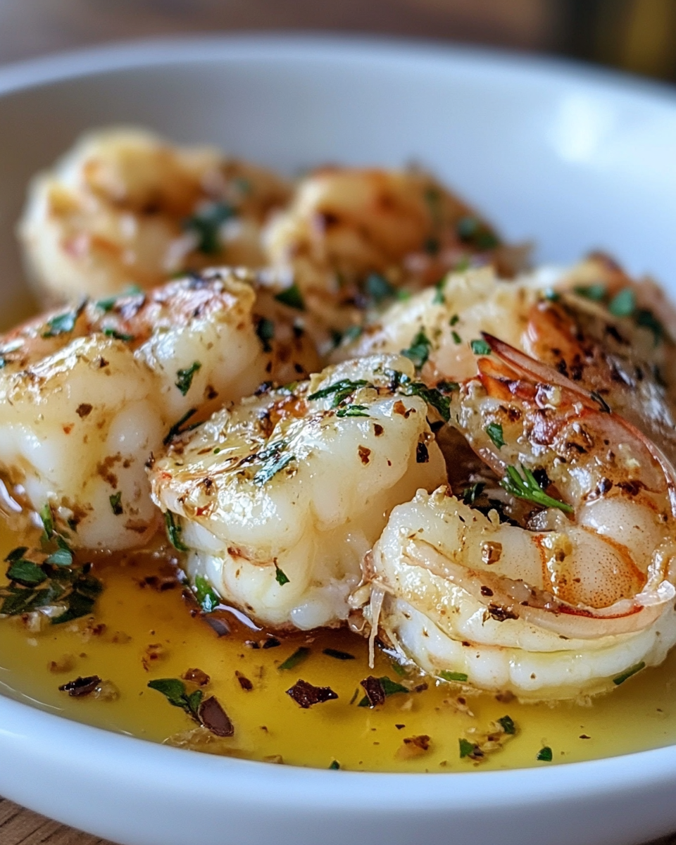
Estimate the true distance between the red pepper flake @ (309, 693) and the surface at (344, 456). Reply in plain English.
roughly 1.4 in
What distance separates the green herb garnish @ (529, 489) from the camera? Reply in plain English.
Its depth is about 7.8 in.
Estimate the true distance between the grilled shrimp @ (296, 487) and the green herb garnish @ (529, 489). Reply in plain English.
Just about 1.3 in.
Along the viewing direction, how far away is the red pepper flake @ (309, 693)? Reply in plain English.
Looks like 8.0 in.
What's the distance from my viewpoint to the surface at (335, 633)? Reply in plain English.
8.4 in.
